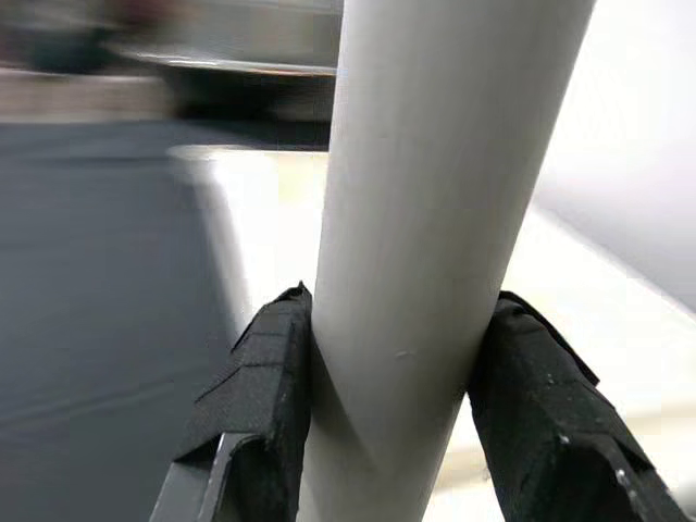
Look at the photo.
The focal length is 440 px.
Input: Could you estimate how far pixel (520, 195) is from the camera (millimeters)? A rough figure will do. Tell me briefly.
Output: I'd say 66 mm.
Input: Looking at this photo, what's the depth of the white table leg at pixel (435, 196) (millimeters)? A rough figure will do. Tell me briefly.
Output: I'd estimate 63 mm.
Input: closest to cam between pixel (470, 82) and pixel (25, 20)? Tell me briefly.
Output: Pixel (470, 82) is nearer the lens.
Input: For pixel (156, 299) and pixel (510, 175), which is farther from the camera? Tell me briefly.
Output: It's pixel (156, 299).
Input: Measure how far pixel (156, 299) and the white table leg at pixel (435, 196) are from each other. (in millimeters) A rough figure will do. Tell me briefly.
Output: I'd say 339 mm.
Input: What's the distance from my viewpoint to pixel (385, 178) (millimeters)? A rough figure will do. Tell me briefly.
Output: 64 mm, roughly.
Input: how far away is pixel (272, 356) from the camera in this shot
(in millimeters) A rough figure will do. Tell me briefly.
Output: About 72 mm from the camera.
